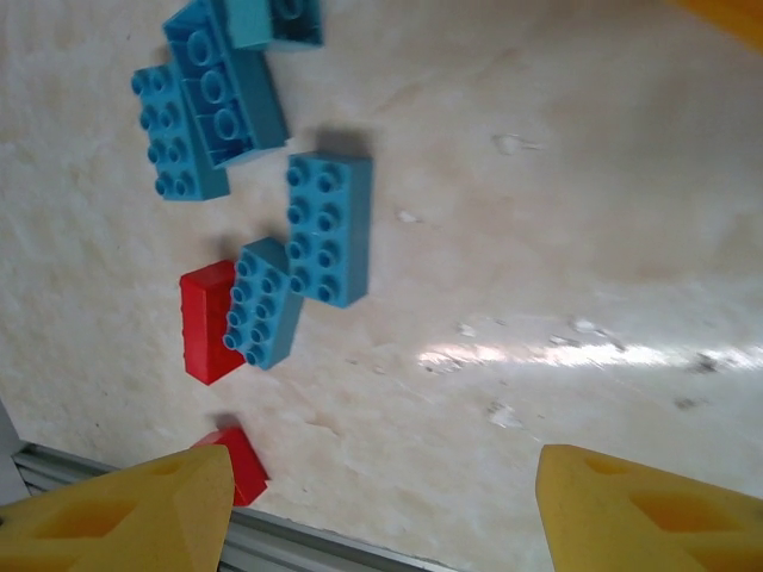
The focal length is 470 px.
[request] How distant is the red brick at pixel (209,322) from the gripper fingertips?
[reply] 17.9 cm from the fingertips.
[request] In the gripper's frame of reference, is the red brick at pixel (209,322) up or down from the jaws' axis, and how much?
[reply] You'd move 4.9 cm down.
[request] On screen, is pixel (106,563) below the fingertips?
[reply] Yes.
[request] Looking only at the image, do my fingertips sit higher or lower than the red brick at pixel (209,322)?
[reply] The fingertips are lower in the image.
